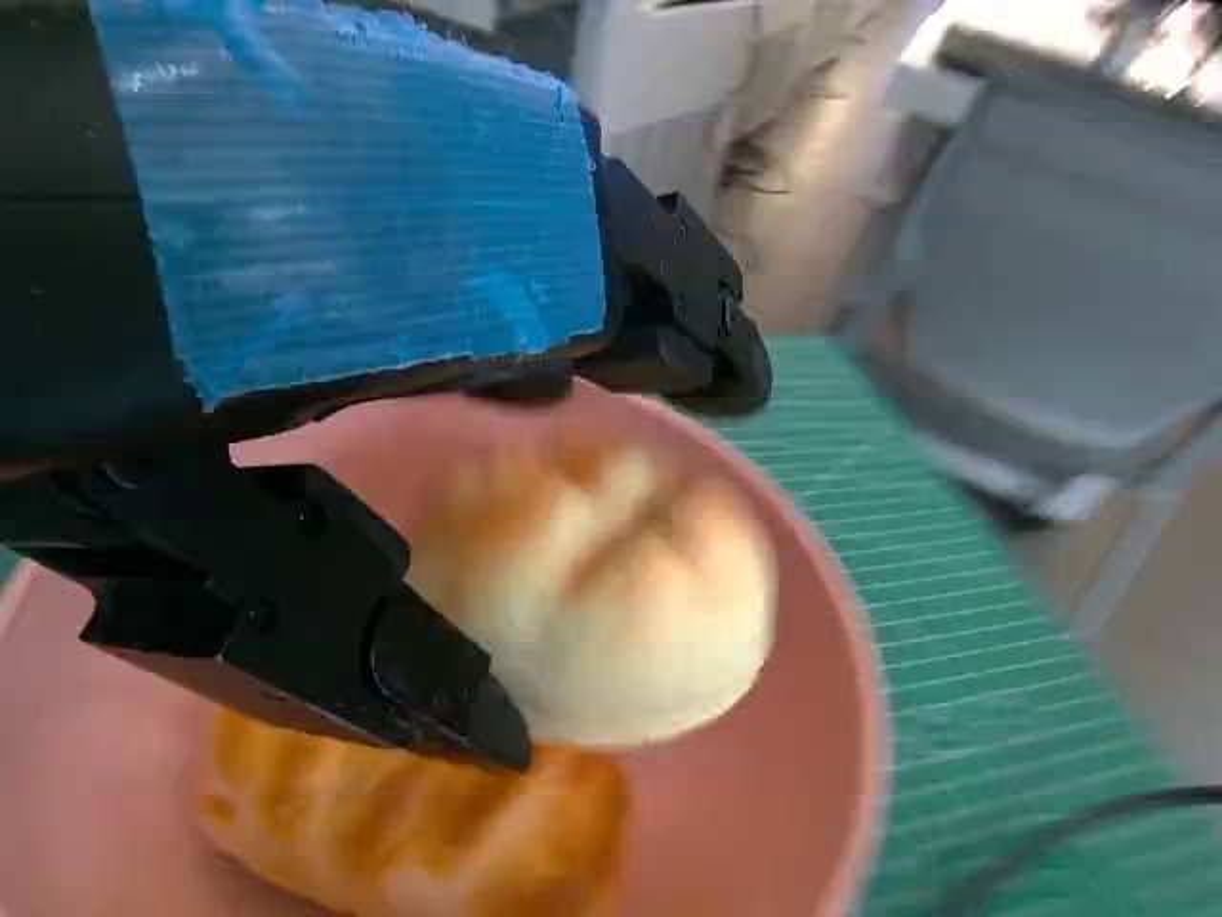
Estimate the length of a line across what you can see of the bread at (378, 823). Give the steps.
Physical size ≈ 9.5 cm
Opposite edges: (201, 804), (618, 849)
Size in pixels = √((618 − 201)² + (849 − 804)²) = 419 px
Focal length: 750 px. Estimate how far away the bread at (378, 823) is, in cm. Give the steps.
Depth = focal length × physical size / size in pixels = 750 × 9.5 / 419 = 17.0 cm
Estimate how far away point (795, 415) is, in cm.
43.4
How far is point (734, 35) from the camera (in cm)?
135.2
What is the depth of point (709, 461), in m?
0.234
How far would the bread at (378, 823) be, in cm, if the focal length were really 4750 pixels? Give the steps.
Depth = focal length × physical size / size in pixels = 4750 × 9.5 / 419 = 107.7 cm
